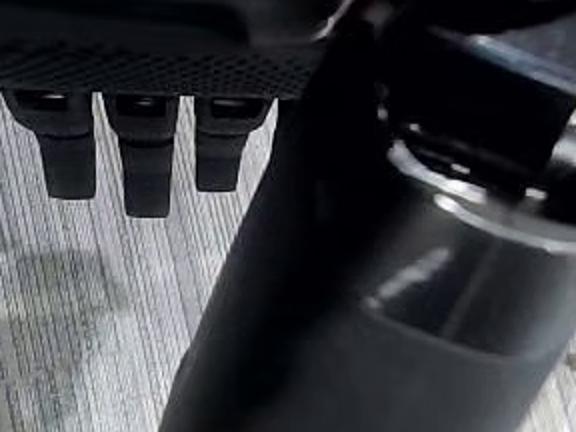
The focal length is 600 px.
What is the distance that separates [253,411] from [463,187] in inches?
1.37

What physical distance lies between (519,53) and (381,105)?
13 mm

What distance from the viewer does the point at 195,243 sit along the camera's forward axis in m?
0.681

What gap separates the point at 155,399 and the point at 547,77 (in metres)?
0.625

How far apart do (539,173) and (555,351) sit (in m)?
0.018

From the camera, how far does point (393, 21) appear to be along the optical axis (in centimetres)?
6.3

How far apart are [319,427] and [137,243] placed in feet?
1.964

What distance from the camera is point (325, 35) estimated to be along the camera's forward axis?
65 millimetres

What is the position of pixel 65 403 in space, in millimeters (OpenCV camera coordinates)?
(-221, 185, 580)

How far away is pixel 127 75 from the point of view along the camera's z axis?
0.075 metres

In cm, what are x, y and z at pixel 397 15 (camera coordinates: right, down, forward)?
(1.1, -2.0, 6.2)

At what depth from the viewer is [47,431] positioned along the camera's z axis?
1.864 ft

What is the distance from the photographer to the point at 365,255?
0.063m

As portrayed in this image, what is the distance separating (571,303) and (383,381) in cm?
2.0

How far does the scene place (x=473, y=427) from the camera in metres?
0.067

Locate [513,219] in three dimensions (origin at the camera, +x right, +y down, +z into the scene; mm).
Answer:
(21, 0, 62)

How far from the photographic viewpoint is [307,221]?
2.59 inches

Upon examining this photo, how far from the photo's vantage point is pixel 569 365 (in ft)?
3.024
